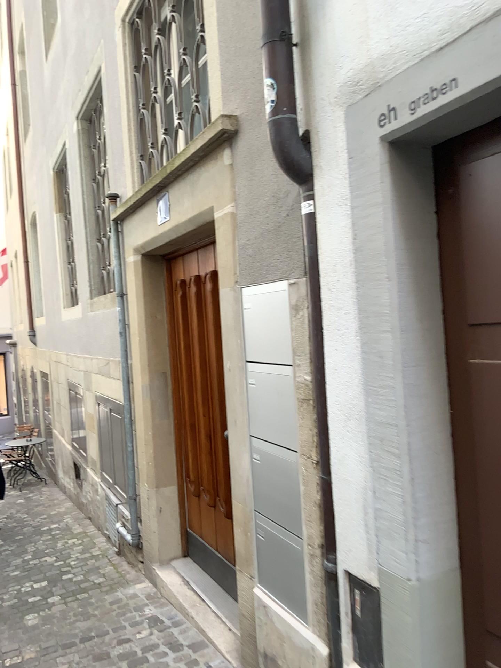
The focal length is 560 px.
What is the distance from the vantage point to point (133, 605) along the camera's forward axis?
3555 millimetres

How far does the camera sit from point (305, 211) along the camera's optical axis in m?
1.84

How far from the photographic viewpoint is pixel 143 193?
340 centimetres

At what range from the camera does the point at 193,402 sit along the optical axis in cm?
359

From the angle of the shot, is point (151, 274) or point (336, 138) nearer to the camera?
point (336, 138)

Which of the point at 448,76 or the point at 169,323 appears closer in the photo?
the point at 448,76

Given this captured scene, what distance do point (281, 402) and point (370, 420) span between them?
0.56 m

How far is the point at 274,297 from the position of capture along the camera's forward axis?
2123 millimetres

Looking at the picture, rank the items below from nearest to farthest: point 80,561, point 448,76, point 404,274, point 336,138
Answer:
point 448,76, point 404,274, point 336,138, point 80,561

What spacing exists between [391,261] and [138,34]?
303 cm

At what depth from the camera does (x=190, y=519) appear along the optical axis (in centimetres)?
383

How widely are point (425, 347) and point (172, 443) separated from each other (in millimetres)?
2677

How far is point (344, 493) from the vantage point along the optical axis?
68.3 inches

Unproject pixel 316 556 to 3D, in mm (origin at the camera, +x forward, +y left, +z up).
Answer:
(1944, -223, -778)

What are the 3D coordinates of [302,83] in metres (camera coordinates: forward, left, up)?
(1.80, -0.16, 0.80)

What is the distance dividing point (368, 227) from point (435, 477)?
73cm

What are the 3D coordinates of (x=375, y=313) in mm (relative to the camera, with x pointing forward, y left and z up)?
(1562, -347, 53)

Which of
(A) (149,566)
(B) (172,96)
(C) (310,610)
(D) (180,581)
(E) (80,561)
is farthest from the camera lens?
(E) (80,561)

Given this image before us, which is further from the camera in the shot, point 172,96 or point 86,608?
point 86,608

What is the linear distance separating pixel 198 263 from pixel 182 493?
165cm

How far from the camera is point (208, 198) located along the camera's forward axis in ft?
8.52

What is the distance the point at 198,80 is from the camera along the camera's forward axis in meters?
2.81

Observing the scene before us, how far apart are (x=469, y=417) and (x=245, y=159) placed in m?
1.35
